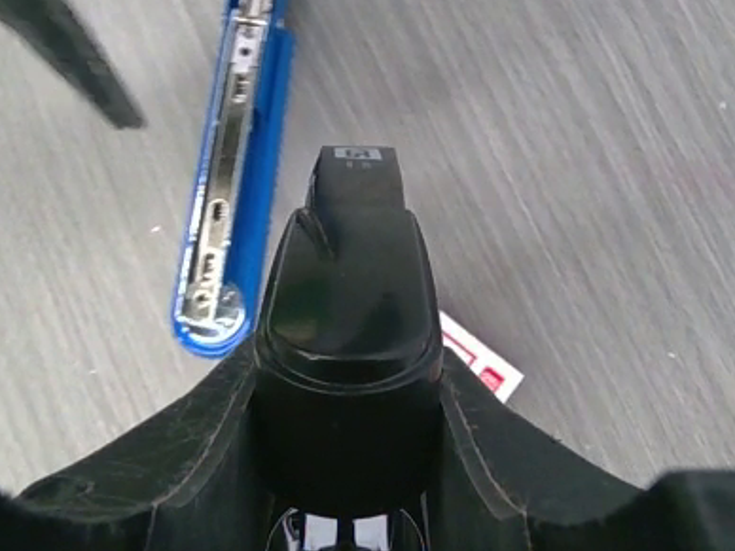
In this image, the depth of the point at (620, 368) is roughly 32.6cm.
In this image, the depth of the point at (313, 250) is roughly 12.5cm.
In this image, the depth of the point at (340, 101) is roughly 34.0cm.
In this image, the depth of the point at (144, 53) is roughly 34.4cm.
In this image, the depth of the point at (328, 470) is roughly 10.7cm.
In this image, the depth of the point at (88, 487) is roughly 7.5cm.
